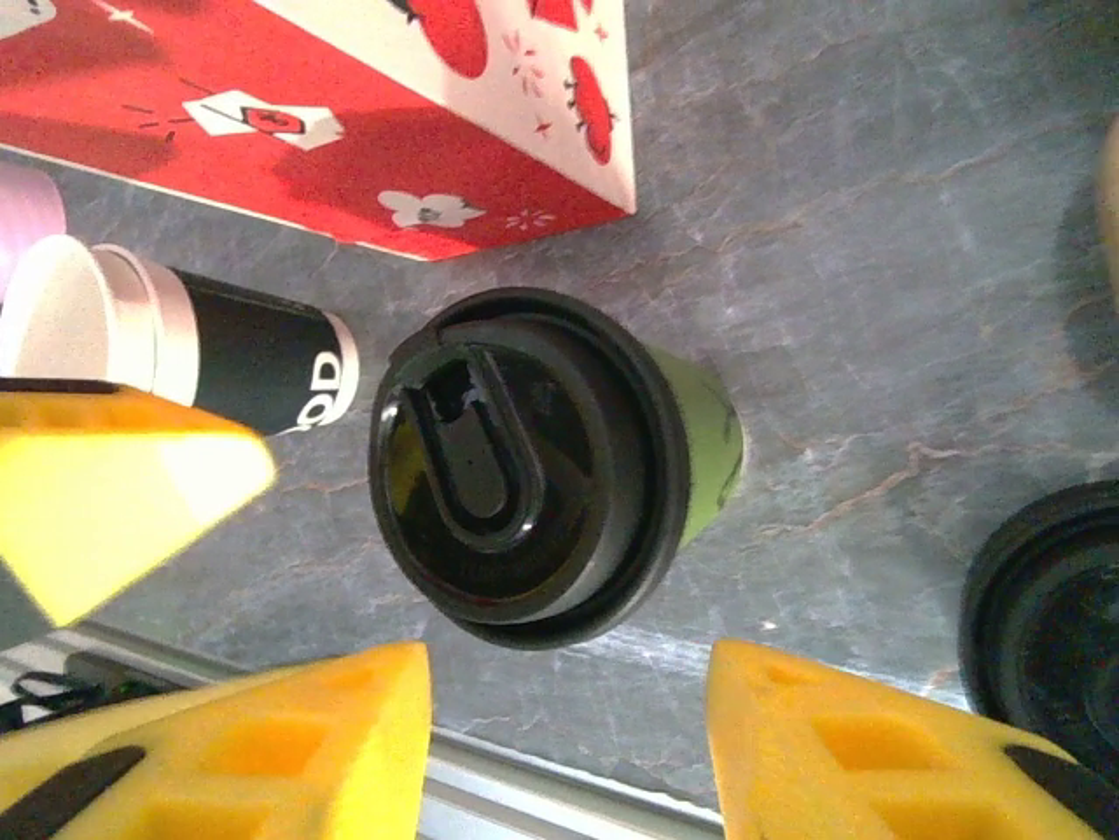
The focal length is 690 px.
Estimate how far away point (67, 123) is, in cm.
17.9
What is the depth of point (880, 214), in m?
0.229
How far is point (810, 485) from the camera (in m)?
0.241
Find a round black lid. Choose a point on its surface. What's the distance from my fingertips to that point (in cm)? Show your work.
Where the fingertips would meet: at (569, 671), depth ≈ 9.3 cm
Round black lid: at (507, 464), depth ≈ 15.5 cm
Ahead = object depth - fingertip depth = 15.5 - 9.3 = 6.2 cm
Right of the fingertips ≈ -1.4 cm
Down from the fingertips ≈ -2.4 cm
Distance = sqrt(ahead^2 + right^2 + down^2) = sqrt(6.2^2 + (-1.4)^2 + (-2.4)^2) = 6.8 cm
